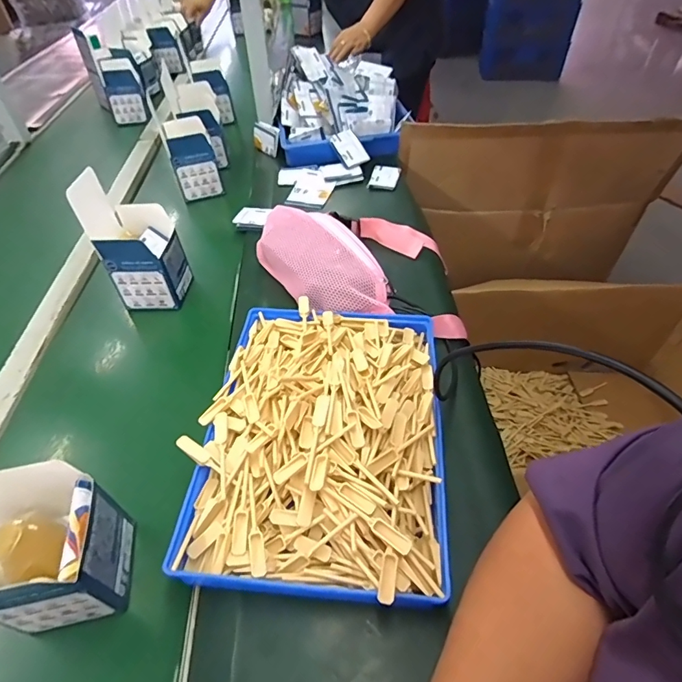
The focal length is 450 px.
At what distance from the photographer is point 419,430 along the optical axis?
0.449 m

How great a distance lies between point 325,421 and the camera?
0.426m

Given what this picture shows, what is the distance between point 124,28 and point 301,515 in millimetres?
1558

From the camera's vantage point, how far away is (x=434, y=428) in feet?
1.471

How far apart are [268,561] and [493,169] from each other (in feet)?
3.063

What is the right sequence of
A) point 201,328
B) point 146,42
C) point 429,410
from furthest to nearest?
point 146,42 > point 201,328 > point 429,410

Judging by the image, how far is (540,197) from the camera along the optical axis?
105.6cm

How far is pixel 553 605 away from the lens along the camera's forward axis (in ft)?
0.997

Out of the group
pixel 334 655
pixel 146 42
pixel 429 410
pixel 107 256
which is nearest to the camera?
pixel 334 655

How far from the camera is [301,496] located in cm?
40.7

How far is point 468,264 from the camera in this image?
1127 mm

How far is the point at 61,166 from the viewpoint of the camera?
1130 millimetres

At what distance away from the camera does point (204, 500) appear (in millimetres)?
412

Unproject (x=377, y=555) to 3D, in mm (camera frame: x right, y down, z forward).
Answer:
(30, 174, 362)

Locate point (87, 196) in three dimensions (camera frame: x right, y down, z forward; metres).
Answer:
(-0.329, -0.188, 0.577)

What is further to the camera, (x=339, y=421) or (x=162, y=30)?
(x=162, y=30)

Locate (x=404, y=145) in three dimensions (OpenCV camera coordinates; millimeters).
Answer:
(130, -396, 905)

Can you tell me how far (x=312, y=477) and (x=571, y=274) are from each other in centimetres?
109.6

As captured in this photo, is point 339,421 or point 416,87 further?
point 416,87

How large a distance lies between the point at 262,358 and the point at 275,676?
29.7cm

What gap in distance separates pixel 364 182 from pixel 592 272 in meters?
0.731

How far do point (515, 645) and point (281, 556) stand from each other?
191 millimetres

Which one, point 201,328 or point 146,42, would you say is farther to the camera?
point 146,42
